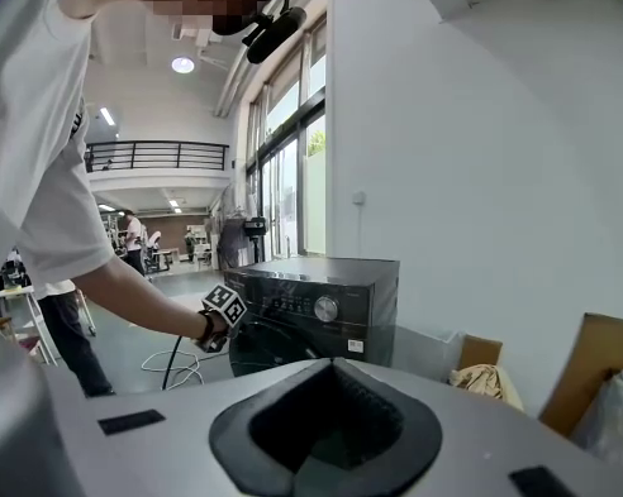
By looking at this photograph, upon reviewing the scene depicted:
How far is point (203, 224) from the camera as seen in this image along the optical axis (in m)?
5.862

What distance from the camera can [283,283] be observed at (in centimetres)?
53.3

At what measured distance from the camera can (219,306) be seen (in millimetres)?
411

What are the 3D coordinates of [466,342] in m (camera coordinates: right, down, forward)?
(0.780, 0.468, 0.716)

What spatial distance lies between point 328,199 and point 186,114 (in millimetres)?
5518

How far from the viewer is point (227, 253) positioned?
4.206m

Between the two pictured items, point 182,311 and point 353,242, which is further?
point 353,242

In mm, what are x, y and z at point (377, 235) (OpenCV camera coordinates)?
(440, -89, 1223)

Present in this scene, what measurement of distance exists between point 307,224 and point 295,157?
102.7 cm

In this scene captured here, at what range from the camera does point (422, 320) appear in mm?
960

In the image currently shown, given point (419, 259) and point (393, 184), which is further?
point (393, 184)

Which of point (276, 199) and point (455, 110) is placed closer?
point (455, 110)

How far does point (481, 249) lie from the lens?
2.283ft

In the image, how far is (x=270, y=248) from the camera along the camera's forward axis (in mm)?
3576

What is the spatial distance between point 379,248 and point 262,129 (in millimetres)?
3920

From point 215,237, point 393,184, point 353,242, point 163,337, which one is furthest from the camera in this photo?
point 215,237

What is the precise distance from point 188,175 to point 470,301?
19.710 feet

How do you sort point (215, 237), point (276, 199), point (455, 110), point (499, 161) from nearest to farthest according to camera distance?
point (499, 161), point (455, 110), point (276, 199), point (215, 237)

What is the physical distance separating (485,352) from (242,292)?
113.9 centimetres

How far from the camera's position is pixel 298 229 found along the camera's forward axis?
260.1 cm

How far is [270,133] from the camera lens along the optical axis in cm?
322.1

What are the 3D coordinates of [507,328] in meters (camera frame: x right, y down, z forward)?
(0.897, 0.355, 0.572)

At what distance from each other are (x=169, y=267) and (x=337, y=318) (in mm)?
6347
